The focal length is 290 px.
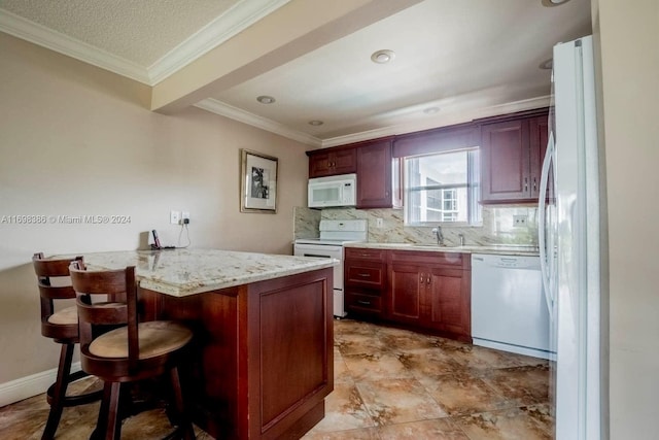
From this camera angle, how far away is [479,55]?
2.16m

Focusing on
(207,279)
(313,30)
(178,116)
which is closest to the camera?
(207,279)

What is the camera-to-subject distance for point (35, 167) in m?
1.93

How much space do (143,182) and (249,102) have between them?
130 centimetres

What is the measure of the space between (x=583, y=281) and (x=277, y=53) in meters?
1.87

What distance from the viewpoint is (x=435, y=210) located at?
3539 mm

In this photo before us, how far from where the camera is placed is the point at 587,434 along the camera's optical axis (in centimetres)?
106

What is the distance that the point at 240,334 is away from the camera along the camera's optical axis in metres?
1.21

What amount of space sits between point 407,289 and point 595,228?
6.87 ft

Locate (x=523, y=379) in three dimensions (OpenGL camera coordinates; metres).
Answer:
(1.38, -1.14, -2.07)

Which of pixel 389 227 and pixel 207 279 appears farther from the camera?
pixel 389 227

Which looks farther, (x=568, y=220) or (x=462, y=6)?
(x=462, y=6)

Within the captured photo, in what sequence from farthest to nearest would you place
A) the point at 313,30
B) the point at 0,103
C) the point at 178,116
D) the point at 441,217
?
the point at 441,217
the point at 178,116
the point at 0,103
the point at 313,30

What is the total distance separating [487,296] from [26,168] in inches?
142

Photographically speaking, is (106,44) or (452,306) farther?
(452,306)

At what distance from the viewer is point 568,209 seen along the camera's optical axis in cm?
111

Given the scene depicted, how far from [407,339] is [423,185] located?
183 centimetres

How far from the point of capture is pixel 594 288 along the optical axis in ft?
3.45

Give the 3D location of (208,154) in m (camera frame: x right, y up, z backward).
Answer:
(-1.24, 0.67, -2.97)

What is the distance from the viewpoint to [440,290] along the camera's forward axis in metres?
2.84

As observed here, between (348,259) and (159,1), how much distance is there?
8.96ft

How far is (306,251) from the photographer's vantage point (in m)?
3.73

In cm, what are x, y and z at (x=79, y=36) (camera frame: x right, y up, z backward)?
(-173, 127, -201)
